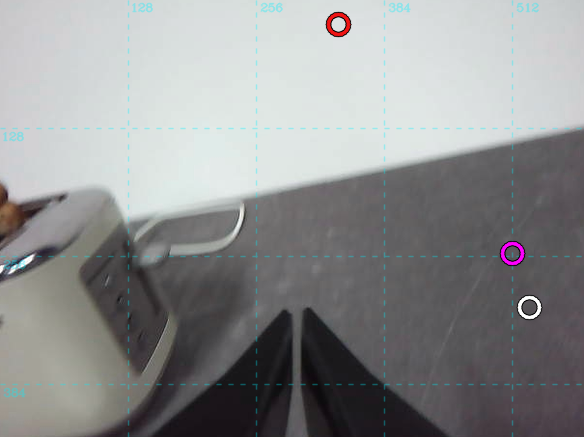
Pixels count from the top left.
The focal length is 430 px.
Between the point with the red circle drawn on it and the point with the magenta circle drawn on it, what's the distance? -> 40 cm
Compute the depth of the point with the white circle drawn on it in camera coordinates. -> 38 cm
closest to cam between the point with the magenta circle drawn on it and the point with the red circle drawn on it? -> the point with the magenta circle drawn on it
